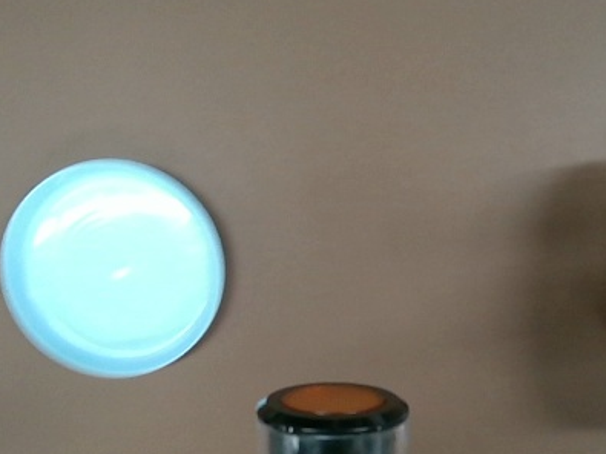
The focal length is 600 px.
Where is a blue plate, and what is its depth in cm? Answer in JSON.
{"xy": [111, 250], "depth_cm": 52.0}
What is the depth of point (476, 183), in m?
0.537
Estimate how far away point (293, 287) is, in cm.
54.1
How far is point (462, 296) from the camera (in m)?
0.552
